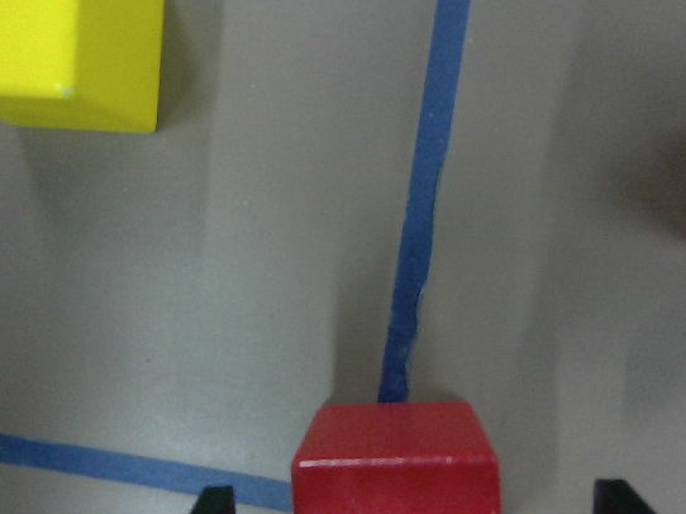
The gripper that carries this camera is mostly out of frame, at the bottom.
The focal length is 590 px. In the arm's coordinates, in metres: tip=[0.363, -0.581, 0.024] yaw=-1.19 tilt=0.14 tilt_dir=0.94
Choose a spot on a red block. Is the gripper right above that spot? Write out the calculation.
Red block: pixel (396, 480)
Spot straight below the gripper: (410, 495)
Gap right in the image ≈ -0.003 m
Gap up in the image ≈ 0.011 m
Image right, in the arm's axes = (cos(yaw), sin(yaw)) = (cos(-1.19), sin(-1.19)) = (0.372, -0.928)
Image up, in the arm's axes = (-sin(yaw), cos(yaw)) = (0.928, 0.372)
Move = gap right × image right + gap up × image up = -0.003 × (0.372, -0.928) + 0.011 × (0.928, 0.372) = (0.009, 0.007) m
Goal = tip + move = (0.363, -0.581) + (0.009, 0.007) = (0.372, -0.574) m
Length of the move = √(0.009² + 0.007²) = 0.011 m
Lined up (within 0.02 m)? 0.011 < 0.02, so yes
